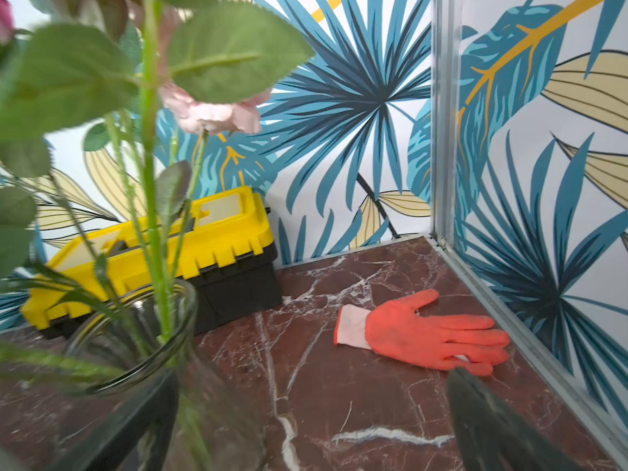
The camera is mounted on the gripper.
Suppose one were moved onto the camera's line of sight to the other, both keeping their distances. Which of the pink carnation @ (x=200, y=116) or the orange glove would do the blocking? Answer: The pink carnation.
In pixel coordinates with the origin at the top-left and y increasing downward, which has the larger y value: the pink carnation or the orange glove? Answer: The orange glove.
If the gripper must move away from the orange glove, should it shift left or right in this view? Answer: Left.
After rotating the image 180 degrees, is the orange glove on the left or right of the pink carnation? Answer: Left.
After a quarter turn clockwise of the image, which of the pink carnation or the orange glove lies closer to the left edge? Answer: The orange glove.
